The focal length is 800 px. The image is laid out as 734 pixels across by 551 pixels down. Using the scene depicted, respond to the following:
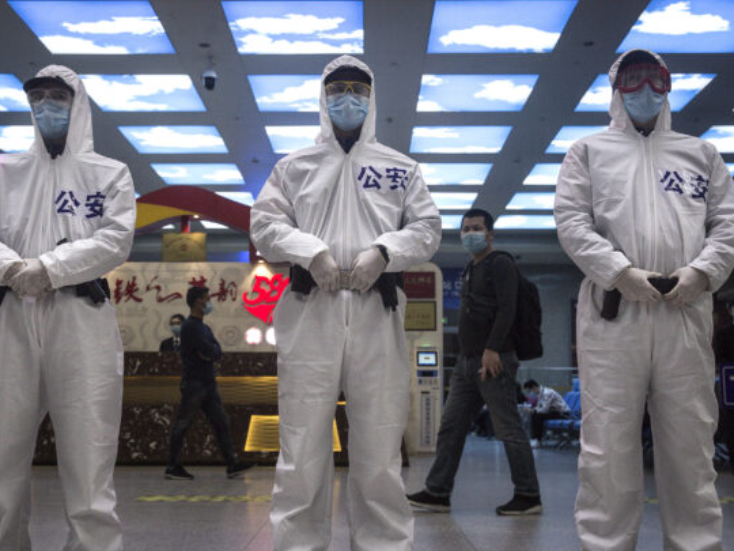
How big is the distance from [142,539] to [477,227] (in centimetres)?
270

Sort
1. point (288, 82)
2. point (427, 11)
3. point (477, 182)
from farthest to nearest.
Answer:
point (477, 182) → point (288, 82) → point (427, 11)

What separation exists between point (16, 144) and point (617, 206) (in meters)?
13.2

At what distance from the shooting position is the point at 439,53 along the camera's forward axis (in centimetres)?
1014

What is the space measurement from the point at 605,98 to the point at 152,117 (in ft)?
22.4

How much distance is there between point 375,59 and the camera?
10.4m

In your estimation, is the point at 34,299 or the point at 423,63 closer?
the point at 34,299

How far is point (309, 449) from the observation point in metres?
2.67

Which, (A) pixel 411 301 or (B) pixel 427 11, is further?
(A) pixel 411 301

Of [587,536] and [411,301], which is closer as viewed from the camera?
[587,536]

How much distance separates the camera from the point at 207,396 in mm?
7077

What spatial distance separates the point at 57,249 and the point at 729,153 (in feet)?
44.7

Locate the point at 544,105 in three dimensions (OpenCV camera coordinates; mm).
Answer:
(2620, -2511, 11861)

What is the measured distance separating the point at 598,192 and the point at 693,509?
1156mm

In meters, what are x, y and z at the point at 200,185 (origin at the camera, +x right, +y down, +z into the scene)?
(-3.48, -1.88, 16.65)

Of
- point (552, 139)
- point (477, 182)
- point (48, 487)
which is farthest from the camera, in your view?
point (477, 182)

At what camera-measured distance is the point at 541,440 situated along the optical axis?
1410cm

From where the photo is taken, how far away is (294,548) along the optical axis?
102 inches

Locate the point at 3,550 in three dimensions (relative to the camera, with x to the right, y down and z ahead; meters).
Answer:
(-1.24, 0.93, 2.70)

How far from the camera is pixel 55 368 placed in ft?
9.05

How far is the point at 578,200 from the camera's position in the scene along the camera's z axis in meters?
3.02

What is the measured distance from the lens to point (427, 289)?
42.2 ft

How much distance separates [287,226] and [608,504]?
1448 millimetres
